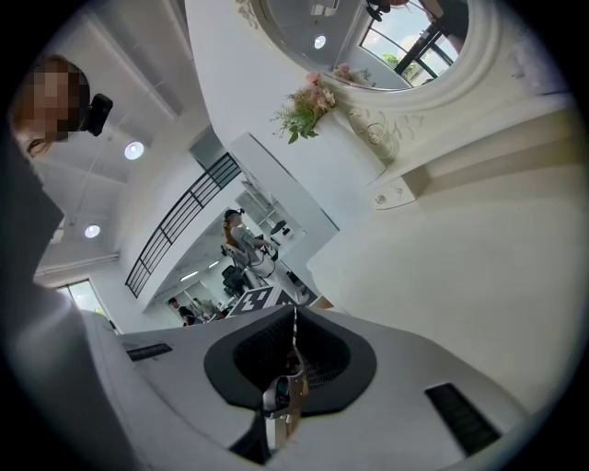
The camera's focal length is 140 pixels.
**Please report the distance between the lens and pixel (351, 132). Report lengths in millimeters.**
Maybe 320mm.

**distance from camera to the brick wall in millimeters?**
This photo doesn't show any brick wall.

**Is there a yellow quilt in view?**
no

